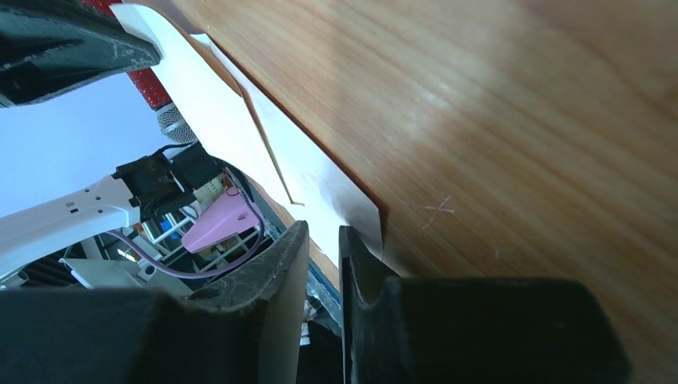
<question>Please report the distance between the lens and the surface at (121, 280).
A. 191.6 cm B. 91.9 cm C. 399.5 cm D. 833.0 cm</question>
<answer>B.</answer>
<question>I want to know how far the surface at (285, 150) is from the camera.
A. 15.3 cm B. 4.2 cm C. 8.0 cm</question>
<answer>A.</answer>
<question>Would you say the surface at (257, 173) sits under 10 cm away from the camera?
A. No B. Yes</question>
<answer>A.</answer>
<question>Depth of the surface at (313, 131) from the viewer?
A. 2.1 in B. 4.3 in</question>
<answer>B.</answer>
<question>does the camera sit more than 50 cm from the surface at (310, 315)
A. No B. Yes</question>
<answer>B.</answer>
